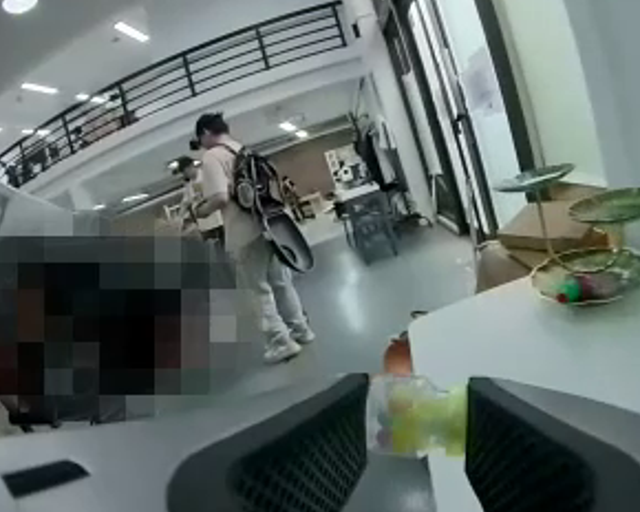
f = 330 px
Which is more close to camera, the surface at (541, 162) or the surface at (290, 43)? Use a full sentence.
Depth-wise, of the surface at (541, 162) and the surface at (290, 43), the nearer is the surface at (541, 162).
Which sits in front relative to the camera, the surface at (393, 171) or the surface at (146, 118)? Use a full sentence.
The surface at (393, 171) and the surface at (146, 118) differ in depth, and the closer of them is the surface at (393, 171).
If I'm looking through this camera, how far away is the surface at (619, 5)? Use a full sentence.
The surface at (619, 5) lies at roughly 1.3 feet from the camera.
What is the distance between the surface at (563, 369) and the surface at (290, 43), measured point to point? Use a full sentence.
The surface at (563, 369) and the surface at (290, 43) sit about 18.4 feet from each other.
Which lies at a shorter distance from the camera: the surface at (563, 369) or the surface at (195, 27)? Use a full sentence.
Looking at the surface at (563, 369) and the surface at (195, 27), the camera sits closer to the surface at (563, 369).
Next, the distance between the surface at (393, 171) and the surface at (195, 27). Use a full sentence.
The direct distance between the surface at (393, 171) and the surface at (195, 27) works out to 12.8 feet.
